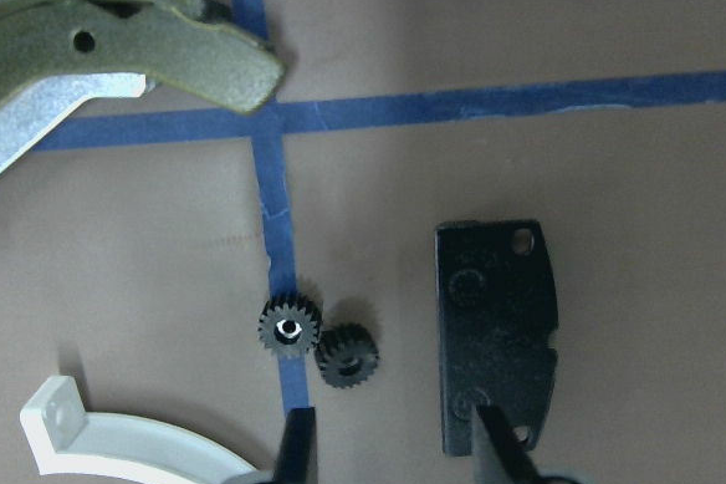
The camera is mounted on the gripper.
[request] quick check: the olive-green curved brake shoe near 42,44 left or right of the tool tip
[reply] Left
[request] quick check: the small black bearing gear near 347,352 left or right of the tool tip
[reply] Left
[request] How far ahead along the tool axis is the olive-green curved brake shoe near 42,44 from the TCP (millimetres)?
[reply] 17mm
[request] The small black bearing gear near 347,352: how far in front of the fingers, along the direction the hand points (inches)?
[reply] 1.7in
